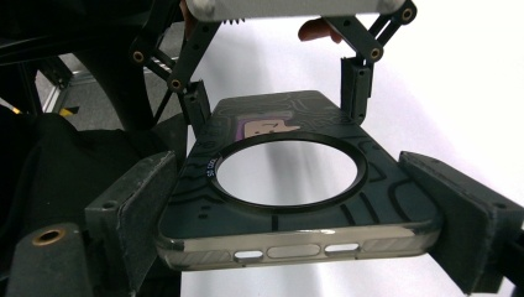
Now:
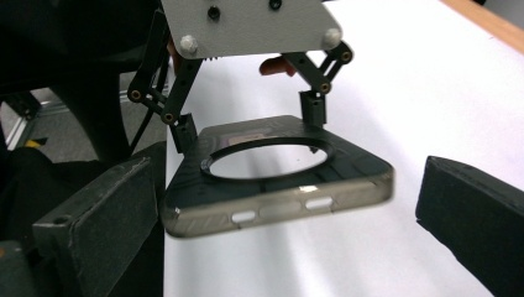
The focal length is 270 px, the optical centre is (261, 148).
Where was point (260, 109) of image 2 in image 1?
[291, 79]
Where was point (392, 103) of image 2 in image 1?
[445, 76]
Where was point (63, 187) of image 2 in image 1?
[85, 155]
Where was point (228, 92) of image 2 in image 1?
[256, 60]
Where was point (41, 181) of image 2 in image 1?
[63, 148]
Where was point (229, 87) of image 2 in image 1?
[257, 54]
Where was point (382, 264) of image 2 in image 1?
[426, 259]
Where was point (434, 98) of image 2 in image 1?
[498, 71]
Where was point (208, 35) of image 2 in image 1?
out of view
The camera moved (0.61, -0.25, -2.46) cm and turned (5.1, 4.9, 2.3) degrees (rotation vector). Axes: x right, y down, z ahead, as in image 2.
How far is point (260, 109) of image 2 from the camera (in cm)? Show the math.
Match in image 1: (291, 79)
Lens distortion: small
Without the rotation = (291, 79) rotated by (-5.1, -4.9, -2.3) degrees = (265, 104)
Parallax in x = 265 - 260 = 5 px, too small to triangulate
Depth: about 32.8 cm
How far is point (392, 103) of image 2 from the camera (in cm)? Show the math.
Match in image 1: (445, 76)
Lens distortion: small
Without the rotation = (445, 76) rotated by (-5.1, -4.9, -2.3) degrees = (408, 98)
Parallax in x = 408 - 392 = 16 px
Pixels from centre = 408 - 261 = 147 px
Depth = (focal length * move right - pixels from centre * move ahead) / parallax = (270 * 0.61 - 147 * (-2.46)) / 16 = (164.7 - (-361.62)) / 16 = 526.32 / 16 = 32.9 cm
